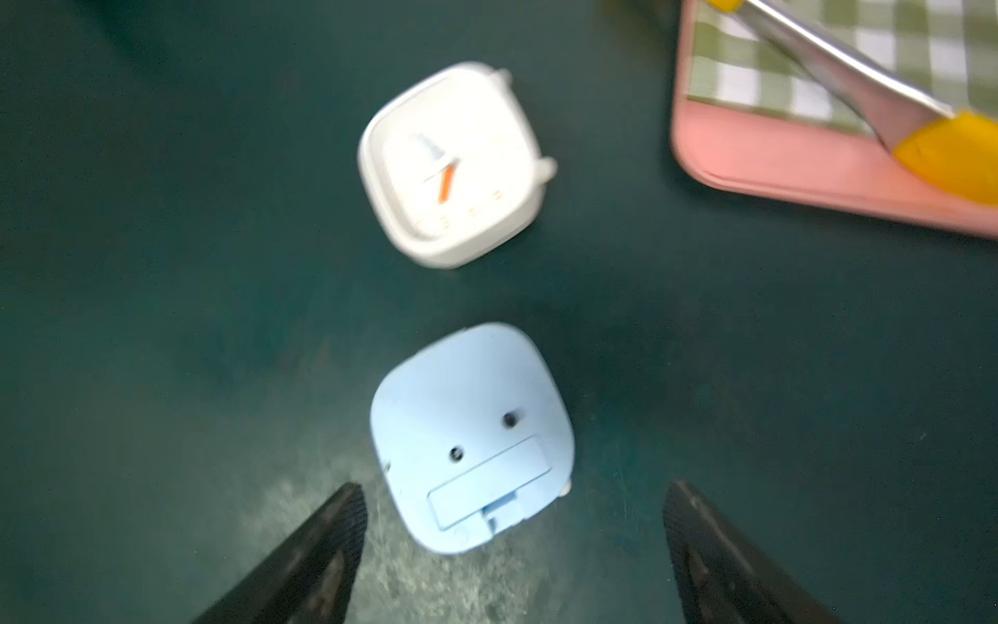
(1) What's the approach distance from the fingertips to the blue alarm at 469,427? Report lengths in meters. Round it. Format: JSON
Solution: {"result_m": 0.07}
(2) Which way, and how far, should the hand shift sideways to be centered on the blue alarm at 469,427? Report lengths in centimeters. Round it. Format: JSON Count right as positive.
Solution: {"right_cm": -2}
